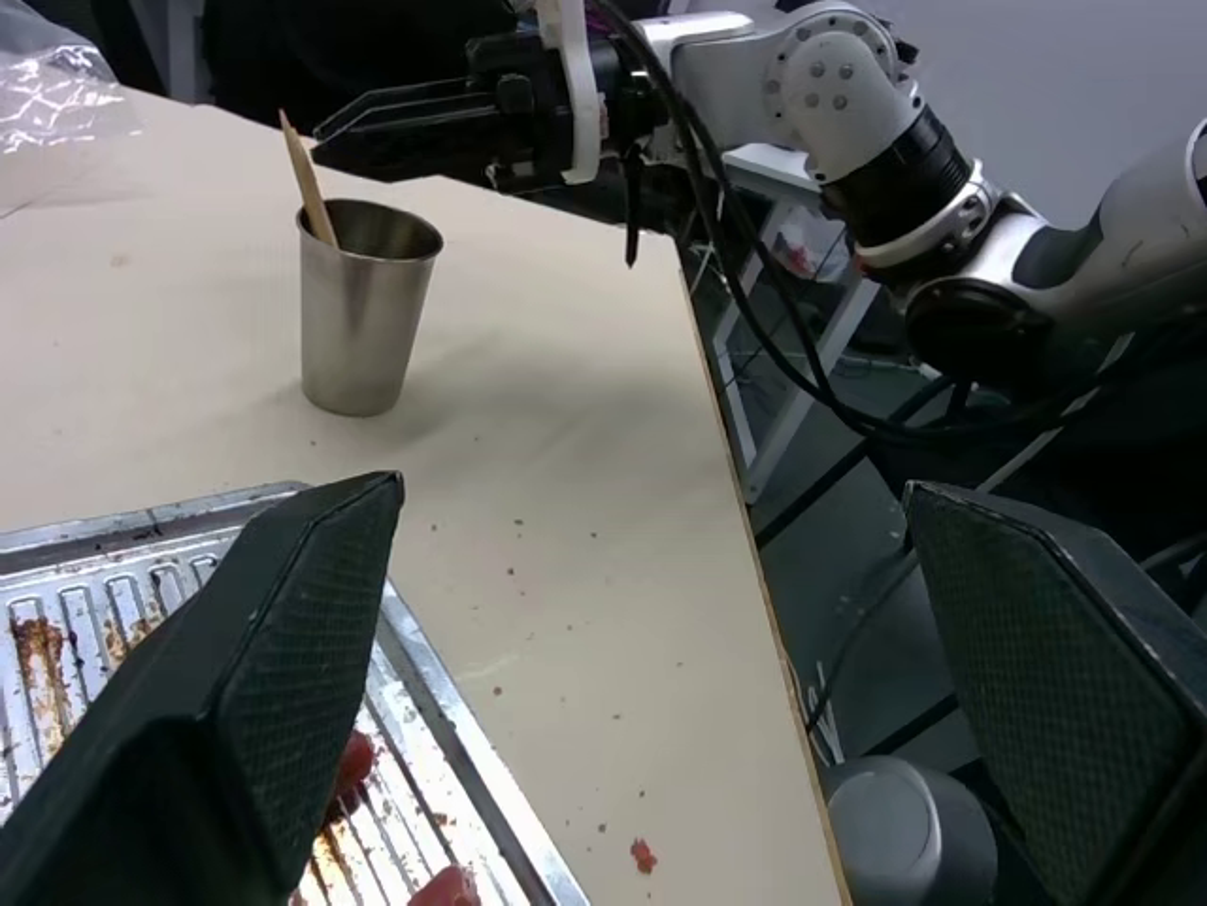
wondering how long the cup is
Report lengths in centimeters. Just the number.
9.9
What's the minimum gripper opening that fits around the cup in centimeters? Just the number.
5.3
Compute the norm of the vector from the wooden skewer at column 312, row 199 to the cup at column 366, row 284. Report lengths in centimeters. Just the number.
4.0
